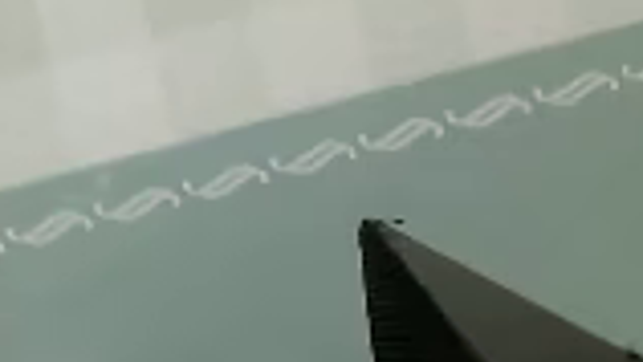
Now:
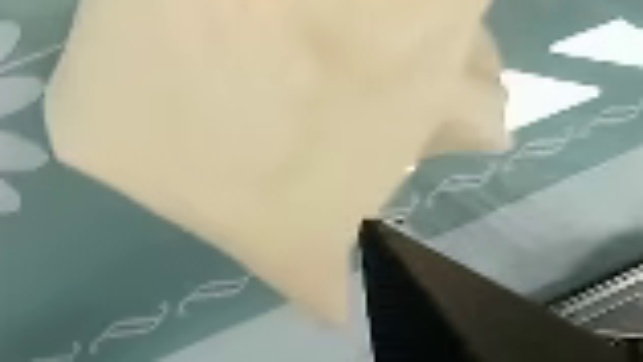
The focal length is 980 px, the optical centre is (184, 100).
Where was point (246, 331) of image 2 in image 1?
out of view
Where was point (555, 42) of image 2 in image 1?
out of view
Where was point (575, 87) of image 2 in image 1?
out of view
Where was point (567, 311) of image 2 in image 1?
out of view
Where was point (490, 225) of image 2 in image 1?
out of view
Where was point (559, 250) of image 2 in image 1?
out of view
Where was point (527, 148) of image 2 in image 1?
out of view
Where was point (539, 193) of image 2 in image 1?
out of view
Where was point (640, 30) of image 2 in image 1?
out of view
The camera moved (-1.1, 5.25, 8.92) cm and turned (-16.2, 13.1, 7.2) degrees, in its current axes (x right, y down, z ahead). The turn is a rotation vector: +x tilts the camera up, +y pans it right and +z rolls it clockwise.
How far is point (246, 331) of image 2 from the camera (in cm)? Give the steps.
Same point in image 1: out of view, so can't triangulate
Depth by eye ≈ 37.5 cm
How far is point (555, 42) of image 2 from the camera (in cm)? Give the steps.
Same point in image 1: out of view, so can't triangulate
Depth by eye ≈ 37.3 cm
